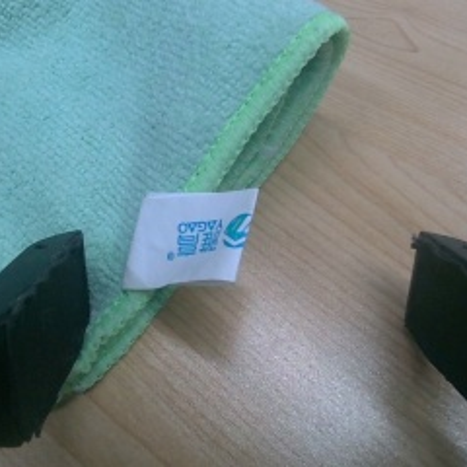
- the white tag at column 193, row 224, width
Use millimetres.
- 23 millimetres
- Tell me the distance between the white tag at column 193, row 224 and the towel at column 82, row 102. Use millimetres.
- 46 millimetres
